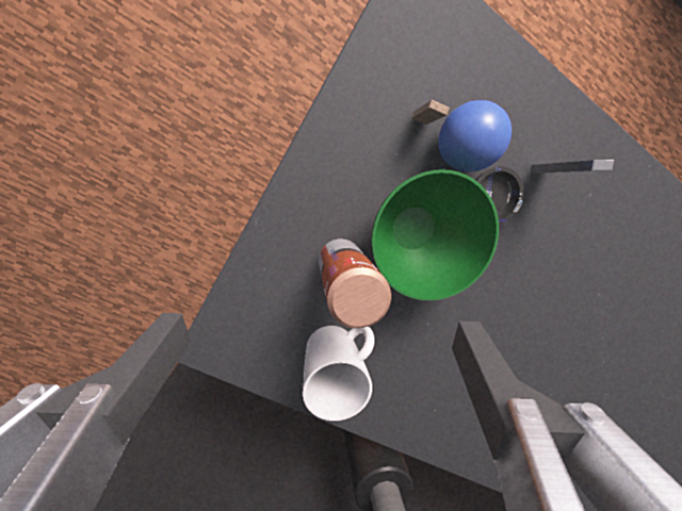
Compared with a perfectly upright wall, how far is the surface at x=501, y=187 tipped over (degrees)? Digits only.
90
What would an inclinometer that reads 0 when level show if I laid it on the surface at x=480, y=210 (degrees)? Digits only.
70
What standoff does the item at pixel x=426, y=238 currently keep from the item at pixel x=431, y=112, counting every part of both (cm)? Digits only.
5.5
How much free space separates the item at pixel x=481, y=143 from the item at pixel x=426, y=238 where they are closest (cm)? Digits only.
1.6
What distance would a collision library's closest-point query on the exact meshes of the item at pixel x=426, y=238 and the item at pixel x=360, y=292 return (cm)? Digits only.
0.5
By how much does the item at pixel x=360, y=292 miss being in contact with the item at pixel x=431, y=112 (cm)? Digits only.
15.7
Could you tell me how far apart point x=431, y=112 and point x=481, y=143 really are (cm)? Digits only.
5.9
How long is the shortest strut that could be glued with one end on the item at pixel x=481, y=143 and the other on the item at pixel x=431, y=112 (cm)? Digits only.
0.7
